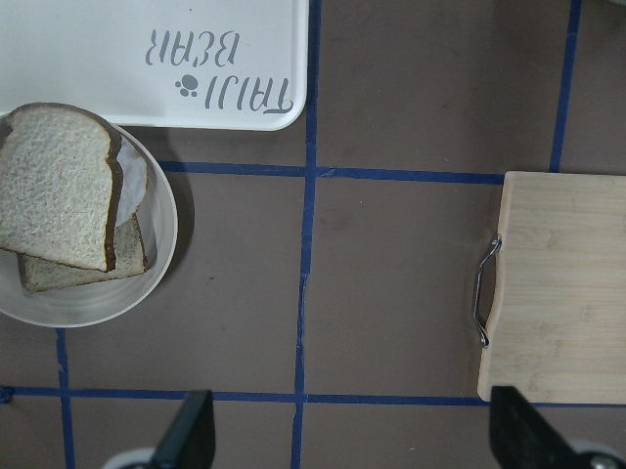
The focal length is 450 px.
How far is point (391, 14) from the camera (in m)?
0.411
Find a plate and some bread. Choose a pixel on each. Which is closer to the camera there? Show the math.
Plate: at (85, 305), depth ≈ 43.9 cm
Bread: at (62, 176), depth ≈ 35.0 cm
Comparison: 35.0 < 43.9
Closer: bread
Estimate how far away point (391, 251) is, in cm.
45.4
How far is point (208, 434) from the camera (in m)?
0.139
